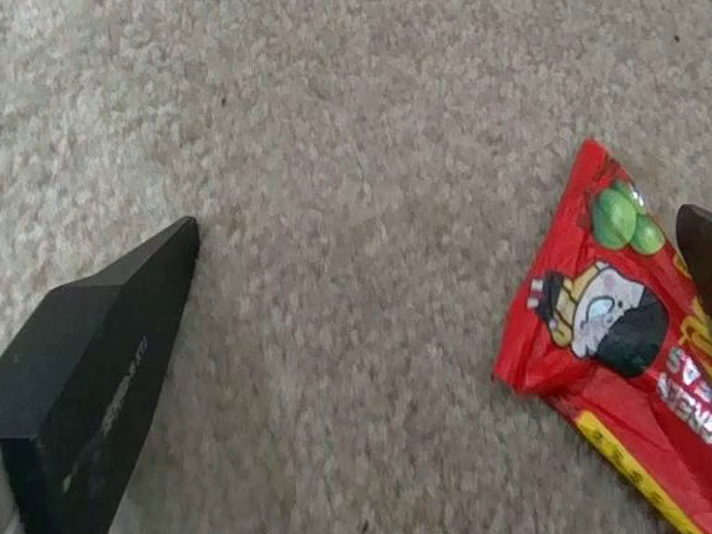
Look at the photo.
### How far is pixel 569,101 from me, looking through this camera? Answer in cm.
Looks like 14.8cm.

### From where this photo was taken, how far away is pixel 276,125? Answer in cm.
It's roughly 13.9cm from the lens.

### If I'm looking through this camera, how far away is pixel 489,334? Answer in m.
Looks like 0.127m.

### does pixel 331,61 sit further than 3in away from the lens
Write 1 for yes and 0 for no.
1

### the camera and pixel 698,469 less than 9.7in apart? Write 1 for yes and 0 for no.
1

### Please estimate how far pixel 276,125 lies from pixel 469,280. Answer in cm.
Roughly 5.1cm.

